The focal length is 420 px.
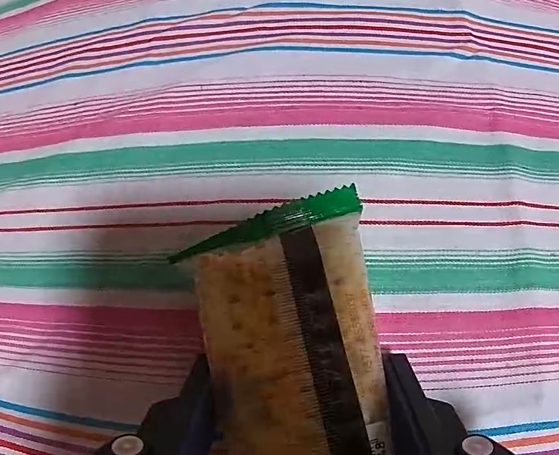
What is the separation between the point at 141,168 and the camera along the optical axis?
15.1cm

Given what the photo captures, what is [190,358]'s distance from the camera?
12.3 centimetres

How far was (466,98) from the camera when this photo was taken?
15.2 centimetres

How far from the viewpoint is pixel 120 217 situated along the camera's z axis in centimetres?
14.4

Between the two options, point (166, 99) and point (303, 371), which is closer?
point (303, 371)

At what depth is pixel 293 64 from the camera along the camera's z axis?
163mm

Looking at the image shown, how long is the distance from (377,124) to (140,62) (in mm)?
106

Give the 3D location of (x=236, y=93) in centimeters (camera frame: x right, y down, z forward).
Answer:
(-1.7, -5.2, 16.0)

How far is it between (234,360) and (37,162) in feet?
0.40

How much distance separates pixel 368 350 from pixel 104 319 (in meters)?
0.09

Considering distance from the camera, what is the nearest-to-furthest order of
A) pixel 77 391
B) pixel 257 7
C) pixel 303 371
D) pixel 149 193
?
pixel 303 371 → pixel 77 391 → pixel 149 193 → pixel 257 7

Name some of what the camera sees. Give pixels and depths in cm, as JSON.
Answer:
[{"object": "snack pack", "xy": [302, 371], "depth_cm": 10.0}]

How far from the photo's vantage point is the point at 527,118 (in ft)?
0.48

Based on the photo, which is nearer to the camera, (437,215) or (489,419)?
(489,419)

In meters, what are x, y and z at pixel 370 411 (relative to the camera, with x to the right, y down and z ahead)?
(0.022, 0.045, 0.095)

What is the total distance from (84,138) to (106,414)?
4.22 inches

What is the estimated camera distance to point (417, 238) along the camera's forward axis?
132mm

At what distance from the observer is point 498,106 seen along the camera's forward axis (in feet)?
0.49
